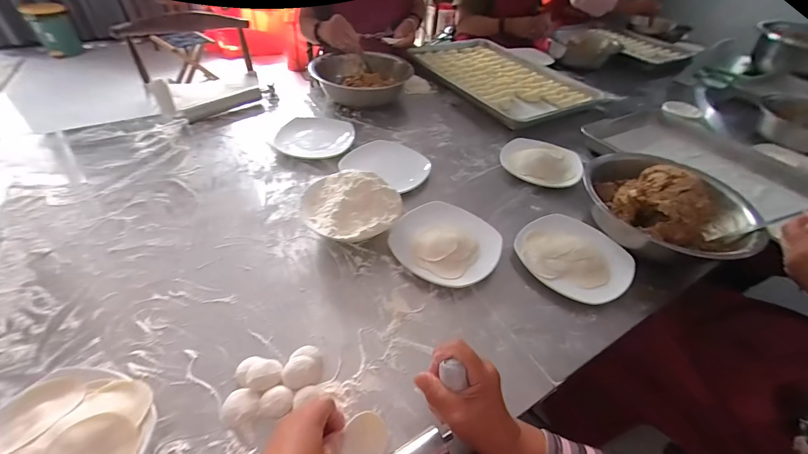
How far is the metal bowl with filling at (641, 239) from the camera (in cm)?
64.3
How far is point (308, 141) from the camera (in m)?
0.799
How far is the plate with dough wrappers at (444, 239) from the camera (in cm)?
59.4
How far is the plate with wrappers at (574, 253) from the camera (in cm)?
60.6
